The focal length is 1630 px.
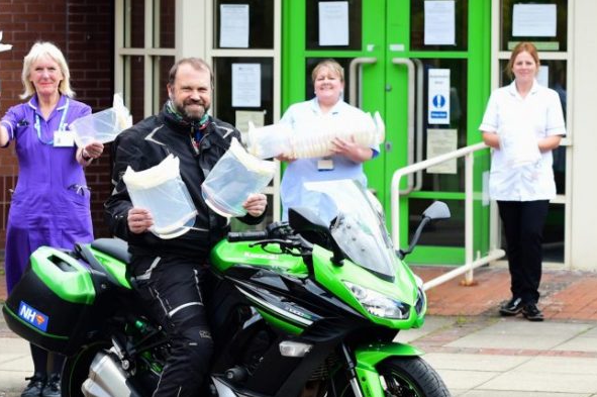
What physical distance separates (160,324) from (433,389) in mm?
1283

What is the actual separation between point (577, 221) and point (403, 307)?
6342 mm

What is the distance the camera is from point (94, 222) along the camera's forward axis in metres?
14.7

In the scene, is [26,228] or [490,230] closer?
[26,228]

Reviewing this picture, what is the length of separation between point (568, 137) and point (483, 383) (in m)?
4.10

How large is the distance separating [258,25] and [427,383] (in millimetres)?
7132

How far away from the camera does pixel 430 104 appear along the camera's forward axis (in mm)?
12615

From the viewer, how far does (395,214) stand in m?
10.6

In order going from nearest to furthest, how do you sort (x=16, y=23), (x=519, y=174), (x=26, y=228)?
(x=26, y=228) < (x=519, y=174) < (x=16, y=23)

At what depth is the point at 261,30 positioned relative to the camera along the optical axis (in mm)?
12929

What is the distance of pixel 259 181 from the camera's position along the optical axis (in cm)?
664

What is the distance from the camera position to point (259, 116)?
13.0 metres

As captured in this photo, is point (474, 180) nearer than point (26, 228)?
No

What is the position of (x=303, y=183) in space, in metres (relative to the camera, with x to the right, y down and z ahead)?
(0.03, -0.09, 9.92)

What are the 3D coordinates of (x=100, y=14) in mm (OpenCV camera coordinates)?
(-1793, -1665, 14692)

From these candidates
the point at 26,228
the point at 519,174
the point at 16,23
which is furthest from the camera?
the point at 16,23

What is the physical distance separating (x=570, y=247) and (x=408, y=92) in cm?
171

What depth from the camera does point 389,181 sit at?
41.8ft

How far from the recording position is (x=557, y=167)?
12417mm

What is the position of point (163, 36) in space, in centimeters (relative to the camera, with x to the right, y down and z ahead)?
(-113, -135, 1354)

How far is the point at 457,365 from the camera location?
9.14 metres

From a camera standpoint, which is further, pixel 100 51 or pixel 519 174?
pixel 100 51

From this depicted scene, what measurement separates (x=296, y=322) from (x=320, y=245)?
317 millimetres
